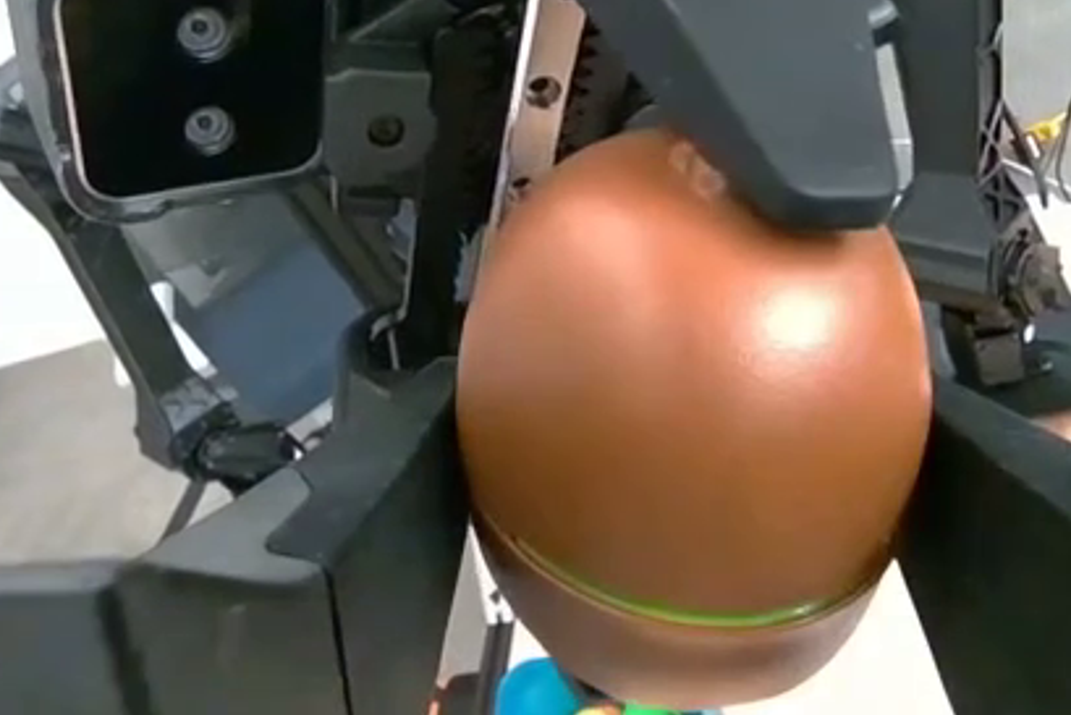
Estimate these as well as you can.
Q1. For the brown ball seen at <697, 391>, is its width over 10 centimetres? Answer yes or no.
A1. No

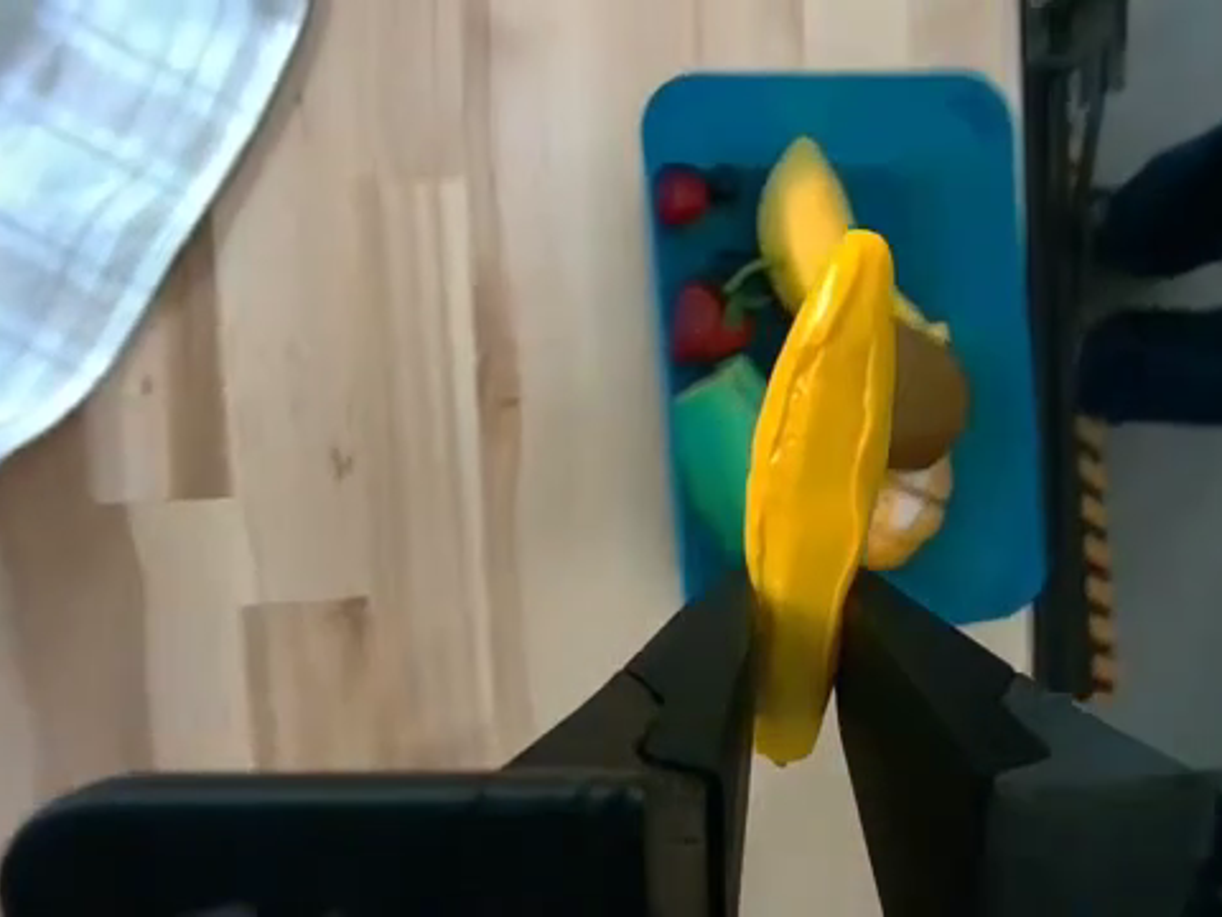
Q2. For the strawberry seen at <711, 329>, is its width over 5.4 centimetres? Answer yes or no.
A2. No

